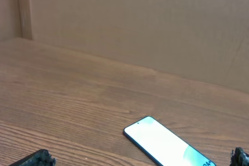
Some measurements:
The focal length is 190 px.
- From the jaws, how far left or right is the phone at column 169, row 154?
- Roughly 4.3 cm right for the phone at column 169, row 154.
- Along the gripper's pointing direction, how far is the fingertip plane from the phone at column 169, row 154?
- Looks like 16.5 cm.
